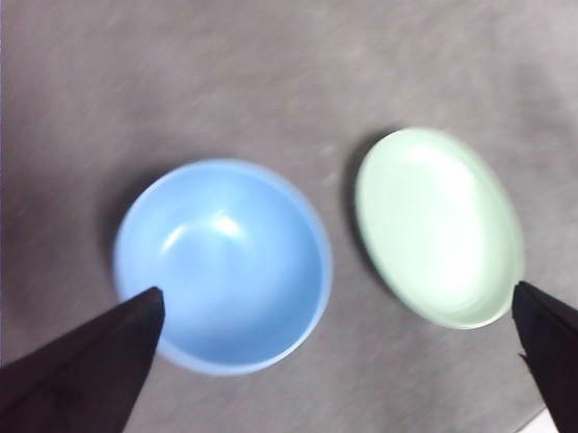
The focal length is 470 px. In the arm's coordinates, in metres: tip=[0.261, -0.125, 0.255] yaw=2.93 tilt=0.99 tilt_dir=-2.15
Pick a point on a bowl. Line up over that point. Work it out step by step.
Bowl: at (224, 265)
Going straight down, the gripper lands at: (165, 400)
Error right in the picture ~ 0.023 m
Error up in the picture ~ 0.092 m
Picture right, in the arm's axes = (cos(yaw), sin(yaw)) = (cos(2.93), sin(2.93)) = (-0.978, 0.210)
Picture up, in the arm's axes = (-sin(yaw), cos(yaw)) = (-0.210, -0.978)
Move = error right * picture right + error up * picture up = 0.023 * (-0.978, 0.210) + 0.092 * (-0.210, -0.978) = (-0.042, -0.085) m
New position = tip + move = (0.261, -0.125) + (-0.042, -0.085) = (0.219, -0.210) m
Length of the move = sqrt((-0.042)**2 + (-0.085)**2) = 0.095 m
Lined up before moving (within 0.02 m)? 0.095 >= 0.02, so no
